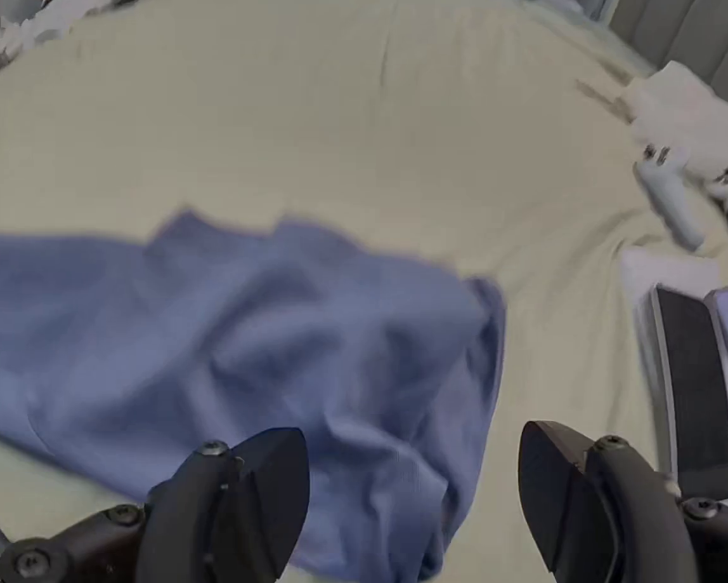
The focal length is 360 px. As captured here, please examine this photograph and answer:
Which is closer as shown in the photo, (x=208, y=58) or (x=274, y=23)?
(x=208, y=58)

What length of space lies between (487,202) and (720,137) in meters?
0.39

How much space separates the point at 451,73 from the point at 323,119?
183 millimetres

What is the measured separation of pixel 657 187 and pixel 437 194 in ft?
0.82

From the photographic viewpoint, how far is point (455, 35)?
436mm

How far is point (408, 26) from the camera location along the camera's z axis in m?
0.44

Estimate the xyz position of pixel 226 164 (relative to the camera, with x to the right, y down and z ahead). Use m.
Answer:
(-0.110, -0.096, 0.259)

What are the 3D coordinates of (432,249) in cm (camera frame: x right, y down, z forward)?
(4.4, -2.7, 23.0)

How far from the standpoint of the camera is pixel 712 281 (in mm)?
233

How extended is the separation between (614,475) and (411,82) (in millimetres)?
386

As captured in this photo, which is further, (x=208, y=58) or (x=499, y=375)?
(x=208, y=58)

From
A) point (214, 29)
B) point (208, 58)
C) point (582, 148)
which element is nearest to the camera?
point (582, 148)

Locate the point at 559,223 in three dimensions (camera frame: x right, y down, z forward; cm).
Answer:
(15.3, -5.3, 25.2)

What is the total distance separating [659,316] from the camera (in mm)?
195

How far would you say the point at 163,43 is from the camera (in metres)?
0.38

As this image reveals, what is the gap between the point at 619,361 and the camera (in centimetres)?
19.2

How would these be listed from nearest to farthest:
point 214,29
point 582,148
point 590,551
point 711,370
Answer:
point 590,551 → point 711,370 → point 582,148 → point 214,29

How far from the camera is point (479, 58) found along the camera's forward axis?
39.7cm

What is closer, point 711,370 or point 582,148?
point 711,370

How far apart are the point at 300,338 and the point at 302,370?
0.057ft

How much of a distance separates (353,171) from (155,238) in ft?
0.49

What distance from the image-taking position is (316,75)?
0.34 meters

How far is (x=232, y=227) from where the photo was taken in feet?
0.75
